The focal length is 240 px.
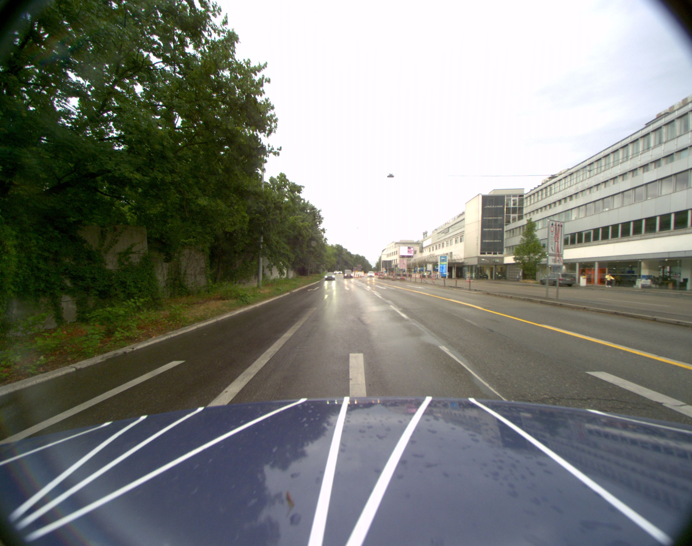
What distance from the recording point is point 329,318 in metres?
8.89

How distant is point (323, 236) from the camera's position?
42.9 metres

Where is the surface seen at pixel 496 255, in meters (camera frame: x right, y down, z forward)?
(32.92, -4.49, 53.51)

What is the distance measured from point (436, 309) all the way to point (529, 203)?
5752 centimetres

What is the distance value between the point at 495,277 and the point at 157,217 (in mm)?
59305

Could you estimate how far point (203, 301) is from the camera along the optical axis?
11.9 meters

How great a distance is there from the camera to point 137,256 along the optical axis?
8693 mm

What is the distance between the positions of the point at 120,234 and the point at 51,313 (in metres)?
2.95

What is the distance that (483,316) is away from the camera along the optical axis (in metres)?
8.55

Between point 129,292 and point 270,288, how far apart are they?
11.1 m

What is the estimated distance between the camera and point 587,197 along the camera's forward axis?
3165 cm

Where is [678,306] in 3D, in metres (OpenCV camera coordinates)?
(15.55, 1.44, 11.42)

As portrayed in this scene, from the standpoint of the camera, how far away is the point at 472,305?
36.4 feet

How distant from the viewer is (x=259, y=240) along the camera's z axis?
17643 millimetres

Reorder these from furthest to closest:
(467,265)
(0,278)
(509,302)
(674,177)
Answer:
(467,265)
(674,177)
(509,302)
(0,278)

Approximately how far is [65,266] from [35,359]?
13.7 feet

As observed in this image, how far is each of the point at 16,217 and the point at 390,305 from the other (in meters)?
11.8

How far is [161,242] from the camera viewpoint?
11.7 m

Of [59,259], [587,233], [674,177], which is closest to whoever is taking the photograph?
[59,259]

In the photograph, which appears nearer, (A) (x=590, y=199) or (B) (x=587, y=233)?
(A) (x=590, y=199)

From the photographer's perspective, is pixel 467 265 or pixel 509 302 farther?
pixel 467 265

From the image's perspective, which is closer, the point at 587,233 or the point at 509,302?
the point at 509,302

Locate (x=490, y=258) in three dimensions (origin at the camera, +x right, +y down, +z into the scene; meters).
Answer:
(31.55, -3.86, 53.50)
